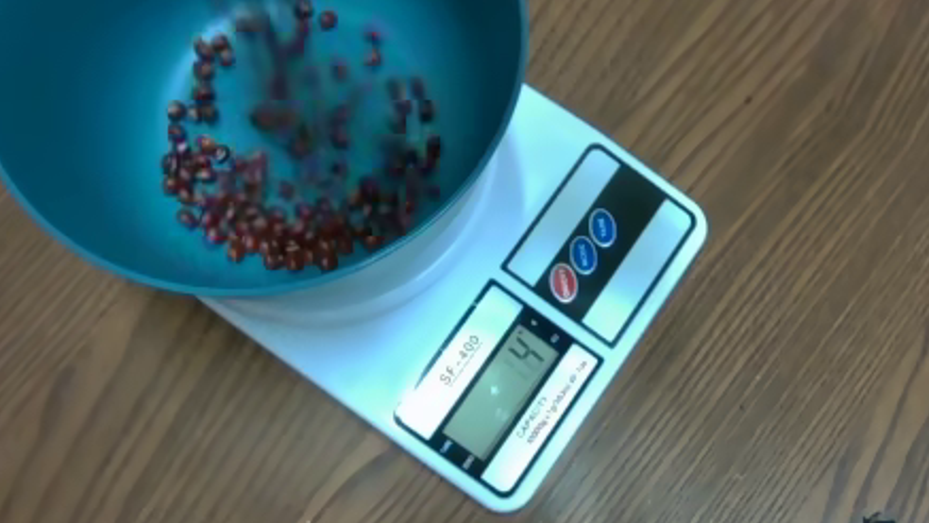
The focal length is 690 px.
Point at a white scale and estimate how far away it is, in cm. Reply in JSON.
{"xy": [473, 356], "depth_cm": 27.0}
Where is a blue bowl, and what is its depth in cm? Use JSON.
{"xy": [86, 28], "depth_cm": 23.7}
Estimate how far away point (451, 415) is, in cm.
26.7
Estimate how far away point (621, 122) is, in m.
0.313
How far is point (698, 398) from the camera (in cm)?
29.0
